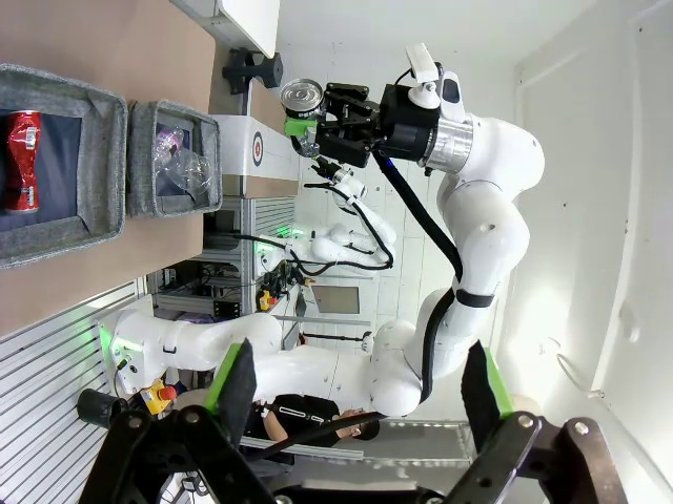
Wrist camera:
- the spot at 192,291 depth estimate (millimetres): 2202
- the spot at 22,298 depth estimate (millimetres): 390
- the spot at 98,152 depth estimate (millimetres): 503
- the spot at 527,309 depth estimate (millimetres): 2811
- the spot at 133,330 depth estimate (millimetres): 800
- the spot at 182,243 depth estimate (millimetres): 875
